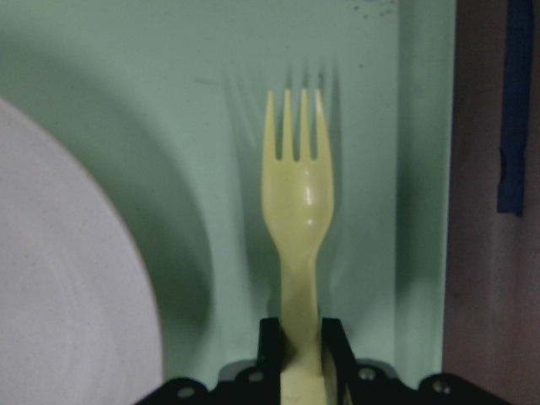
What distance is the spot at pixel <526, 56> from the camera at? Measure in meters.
The camera is 0.141 m from the spot at pixel <526, 56>.
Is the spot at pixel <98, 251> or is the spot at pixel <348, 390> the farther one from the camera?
The spot at pixel <98, 251> is the farther one.
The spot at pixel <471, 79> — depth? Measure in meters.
That's 0.142 m.
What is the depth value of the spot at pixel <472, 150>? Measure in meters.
Somewhere near 0.147 m.
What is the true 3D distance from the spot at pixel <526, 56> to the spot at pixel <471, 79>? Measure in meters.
The distance is about 0.021 m.
